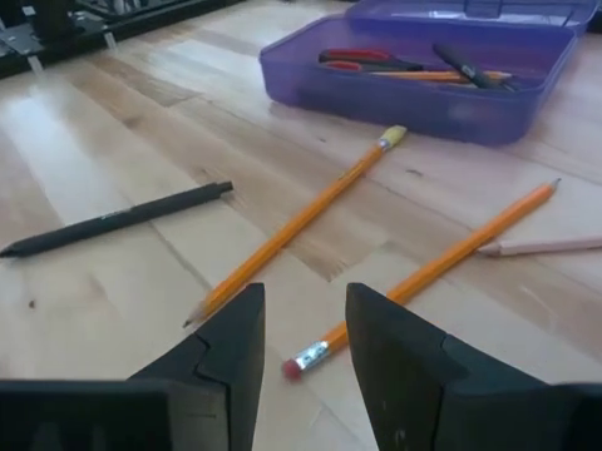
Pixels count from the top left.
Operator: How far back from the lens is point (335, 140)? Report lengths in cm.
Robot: About 30.0 centimetres.
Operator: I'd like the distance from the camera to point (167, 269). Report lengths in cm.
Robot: About 21.1 centimetres.
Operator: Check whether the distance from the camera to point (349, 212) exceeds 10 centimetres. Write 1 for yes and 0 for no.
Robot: 1
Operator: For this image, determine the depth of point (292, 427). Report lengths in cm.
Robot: About 14.6 centimetres.
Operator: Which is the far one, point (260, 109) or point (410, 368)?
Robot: Point (260, 109).
